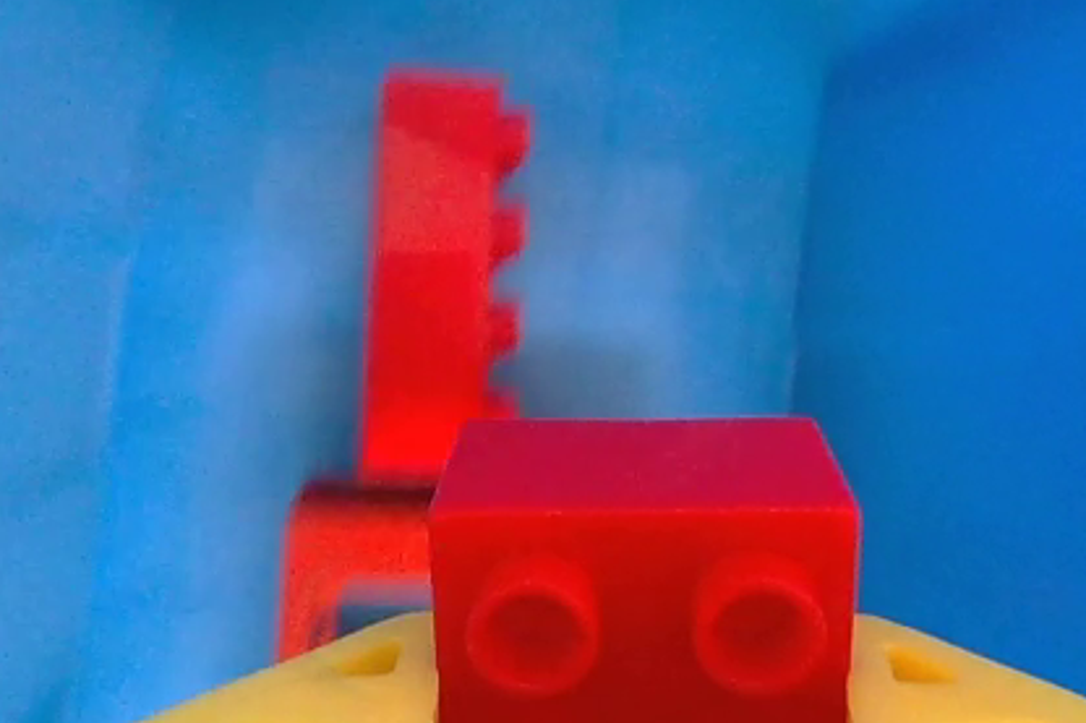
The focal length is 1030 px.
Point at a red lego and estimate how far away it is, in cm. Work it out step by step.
Location: (646, 580)
Edge pixels: (439, 668), (847, 668)
Size in pixels = 847 - 439 = 408 px
True size: about 2.7 cm
Distance = focal length * true size / size in pixels = 1030 * 2.7 / 408 = 6.8 cm
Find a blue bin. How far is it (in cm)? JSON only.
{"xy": [954, 32], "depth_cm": 16.3}
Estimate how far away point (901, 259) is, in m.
0.17
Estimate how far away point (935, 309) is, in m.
0.16
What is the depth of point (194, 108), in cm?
17.9
